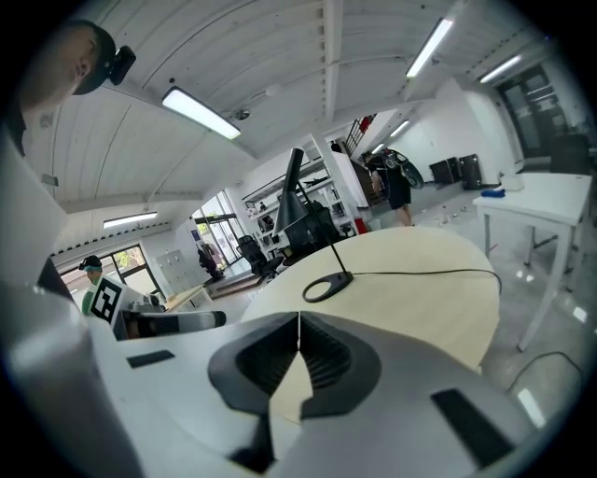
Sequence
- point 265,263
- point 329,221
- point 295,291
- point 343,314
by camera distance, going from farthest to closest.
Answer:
point 265,263
point 329,221
point 295,291
point 343,314

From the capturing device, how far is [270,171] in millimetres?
6868

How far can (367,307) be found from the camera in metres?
0.340

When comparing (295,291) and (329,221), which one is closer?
(295,291)

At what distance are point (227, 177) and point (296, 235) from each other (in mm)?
2421

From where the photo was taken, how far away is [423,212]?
266.9 cm

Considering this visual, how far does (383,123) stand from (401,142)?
1442mm

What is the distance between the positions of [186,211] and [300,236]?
3682 mm

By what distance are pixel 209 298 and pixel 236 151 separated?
2.724 metres

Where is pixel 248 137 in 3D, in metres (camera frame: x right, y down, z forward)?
(-1.037, -2.044, 2.228)

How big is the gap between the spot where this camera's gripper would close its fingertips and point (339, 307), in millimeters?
341

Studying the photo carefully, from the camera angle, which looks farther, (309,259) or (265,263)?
(265,263)

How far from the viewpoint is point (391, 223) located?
115.25 inches

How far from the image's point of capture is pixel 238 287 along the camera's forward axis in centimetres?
337.5

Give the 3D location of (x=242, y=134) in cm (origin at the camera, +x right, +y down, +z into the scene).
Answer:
(-109.6, -197.8, 205.6)

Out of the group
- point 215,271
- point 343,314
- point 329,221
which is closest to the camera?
point 343,314

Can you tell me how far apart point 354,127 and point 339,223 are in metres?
5.529

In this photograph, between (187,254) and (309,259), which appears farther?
(187,254)

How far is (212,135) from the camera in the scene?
59.04 inches

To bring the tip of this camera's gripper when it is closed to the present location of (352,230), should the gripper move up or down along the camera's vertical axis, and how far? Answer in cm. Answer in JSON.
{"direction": "up", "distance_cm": 31.0}

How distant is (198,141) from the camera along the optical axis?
1611 millimetres

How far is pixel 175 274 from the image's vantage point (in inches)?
123.09

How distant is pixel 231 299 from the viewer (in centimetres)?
303.6

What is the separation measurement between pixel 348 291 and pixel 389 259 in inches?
8.78

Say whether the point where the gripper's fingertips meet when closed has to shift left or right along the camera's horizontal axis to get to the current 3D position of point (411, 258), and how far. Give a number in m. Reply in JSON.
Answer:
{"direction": "right", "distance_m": 0.403}

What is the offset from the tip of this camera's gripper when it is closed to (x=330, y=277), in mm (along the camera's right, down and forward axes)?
(125, 89, 454)

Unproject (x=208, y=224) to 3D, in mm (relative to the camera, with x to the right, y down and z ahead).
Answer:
(-3469, -695, 4583)
